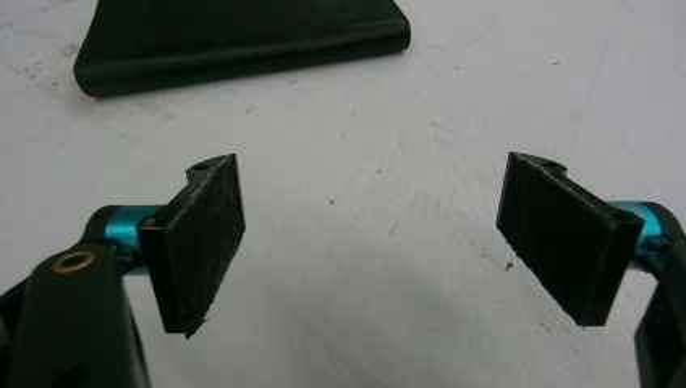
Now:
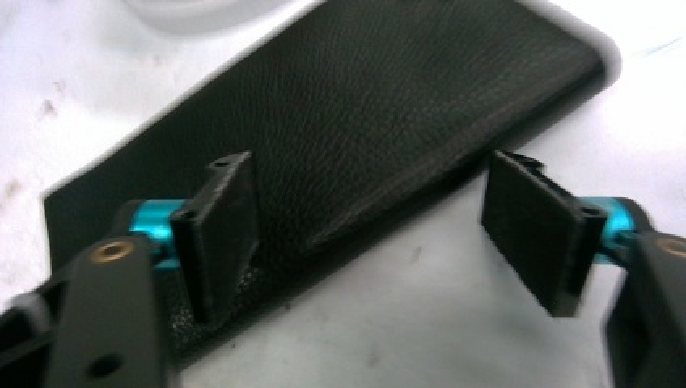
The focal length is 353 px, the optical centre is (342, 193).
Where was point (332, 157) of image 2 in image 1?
[272, 22]
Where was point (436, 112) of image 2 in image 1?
[328, 20]
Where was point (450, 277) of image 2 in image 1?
[304, 93]
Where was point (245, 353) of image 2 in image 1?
[182, 96]
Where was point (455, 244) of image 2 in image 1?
[313, 83]
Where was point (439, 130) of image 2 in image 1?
[326, 25]
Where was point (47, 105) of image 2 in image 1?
out of view
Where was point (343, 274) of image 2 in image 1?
[253, 80]
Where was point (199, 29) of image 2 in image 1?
out of view
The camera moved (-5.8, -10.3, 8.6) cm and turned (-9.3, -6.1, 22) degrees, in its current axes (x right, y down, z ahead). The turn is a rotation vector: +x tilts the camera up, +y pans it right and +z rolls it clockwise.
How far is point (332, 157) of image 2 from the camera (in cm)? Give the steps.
In image 1: (272, 22)
Lens distortion: small
Without the rotation = (272, 22) rotated by (9.3, 6.1, -22) degrees = (232, -13)
Shift in y = -13 - 157 = -170 px
Pixels from centre = -13 - 193 = -206 px
Depth = (focal length * move down - pixels from centre * move ahead) / shift = (353 * (-10.3) - (-206) * 8.6) / (-170) = (-3635.9 - (-1771.6)) / (-170) = -1864.3 / (-170) = 11.0 cm
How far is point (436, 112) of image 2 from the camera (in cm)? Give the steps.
In image 1: (328, 20)
Lens distortion: small
Without the rotation = (328, 20) rotated by (9.3, 6.1, -22) degrees = (284, -42)
Shift in y = -42 - 112 = -154 px
Pixels from centre = -42 - 193 = -235 px
Depth = (focal length * move down - pixels from centre * move ahead) / shift = (353 * (-10.3) - (-235) * 8.6) / (-154) = (-3635.9 - (-2021)) / (-154) = -1614.9 / (-154) = 10.5 cm
